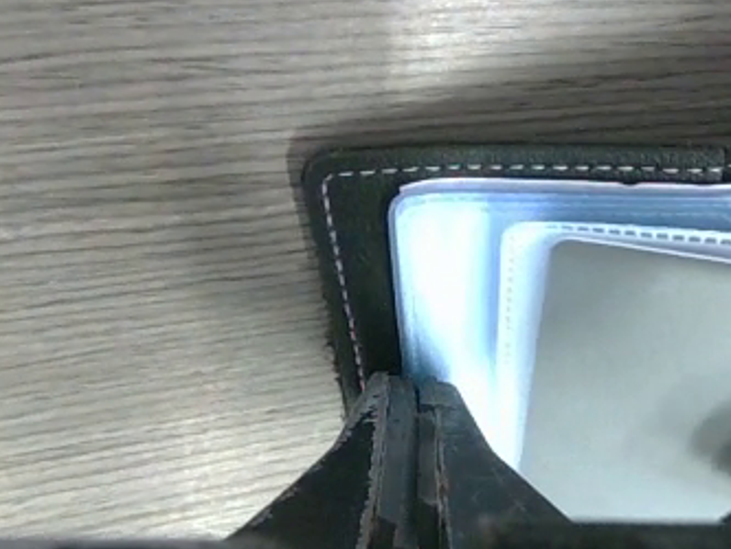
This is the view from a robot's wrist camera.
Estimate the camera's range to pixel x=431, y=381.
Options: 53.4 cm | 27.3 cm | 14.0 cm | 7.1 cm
14.0 cm
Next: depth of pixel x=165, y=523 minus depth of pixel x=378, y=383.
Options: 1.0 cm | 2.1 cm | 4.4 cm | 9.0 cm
2.1 cm
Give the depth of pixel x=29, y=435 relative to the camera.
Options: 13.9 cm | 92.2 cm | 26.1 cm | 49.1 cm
13.9 cm
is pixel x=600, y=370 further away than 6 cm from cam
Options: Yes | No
Yes
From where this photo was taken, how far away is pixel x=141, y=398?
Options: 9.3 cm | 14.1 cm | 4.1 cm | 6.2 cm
14.1 cm
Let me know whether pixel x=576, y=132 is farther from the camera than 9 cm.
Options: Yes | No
Yes
